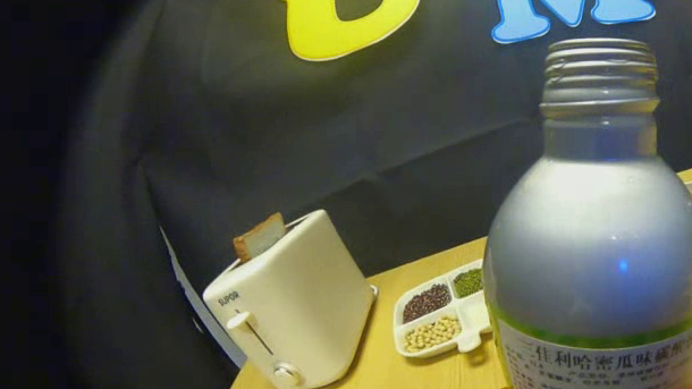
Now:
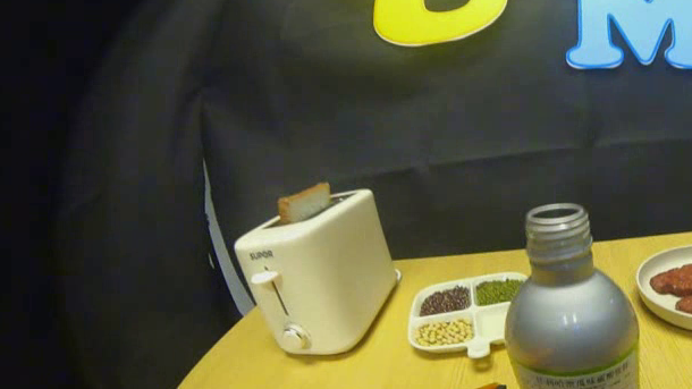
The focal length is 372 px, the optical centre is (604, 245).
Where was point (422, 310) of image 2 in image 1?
[404, 317]
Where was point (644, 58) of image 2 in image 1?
[571, 21]
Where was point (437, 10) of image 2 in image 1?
[351, 19]
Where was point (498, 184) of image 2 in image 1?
[451, 175]
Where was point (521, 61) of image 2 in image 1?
[447, 49]
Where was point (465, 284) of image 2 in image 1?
[442, 280]
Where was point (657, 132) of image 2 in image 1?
hidden
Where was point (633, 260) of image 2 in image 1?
hidden
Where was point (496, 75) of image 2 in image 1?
[422, 67]
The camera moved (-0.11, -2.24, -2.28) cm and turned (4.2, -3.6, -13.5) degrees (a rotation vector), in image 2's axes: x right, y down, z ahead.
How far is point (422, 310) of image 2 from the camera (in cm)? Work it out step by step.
Match in image 1: (404, 317)
Lens distortion: too large to triangulate
Depth: about 40.8 cm
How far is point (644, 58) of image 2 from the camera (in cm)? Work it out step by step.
Match in image 1: (571, 21)
Lens distortion: too large to triangulate
Depth: about 61.7 cm
